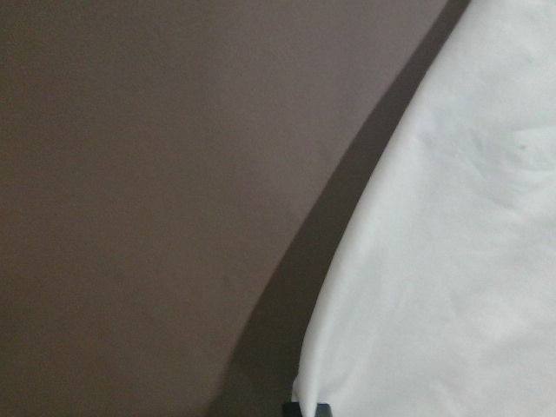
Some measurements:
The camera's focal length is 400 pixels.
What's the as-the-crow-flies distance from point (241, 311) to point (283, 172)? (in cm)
approx. 6.5cm
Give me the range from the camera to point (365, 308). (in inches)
approx. 7.0in
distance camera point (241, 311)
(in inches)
approx. 7.1in
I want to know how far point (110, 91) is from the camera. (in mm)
approx. 172mm
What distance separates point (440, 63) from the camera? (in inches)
approx. 7.3in
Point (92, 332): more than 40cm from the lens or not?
no
